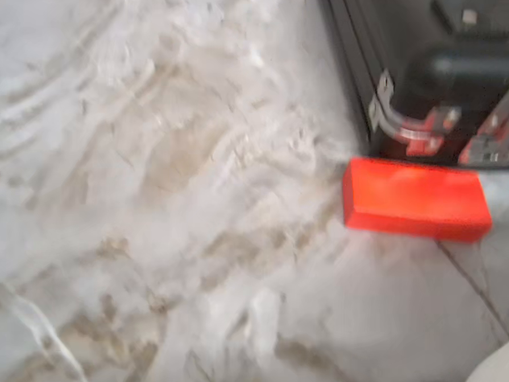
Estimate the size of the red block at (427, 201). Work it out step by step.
Actual span ≈ 6.3 cm
Opposite edges: (343, 190), (488, 209)
Span in pixels = √((488 - 343)² + (209 - 190)²) = 146 px
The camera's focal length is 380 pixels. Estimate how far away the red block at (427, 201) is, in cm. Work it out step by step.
Depth = focal length × actual span / span in pixels = 380 × 6.3 / 146 = 16.4 cm
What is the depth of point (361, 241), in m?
0.173
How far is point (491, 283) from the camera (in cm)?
16.6
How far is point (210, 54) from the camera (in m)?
0.237
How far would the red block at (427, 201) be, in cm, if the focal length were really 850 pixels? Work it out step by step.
Depth = focal length × actual span / span in pixels = 850 × 6.3 / 146 = 36.7 cm
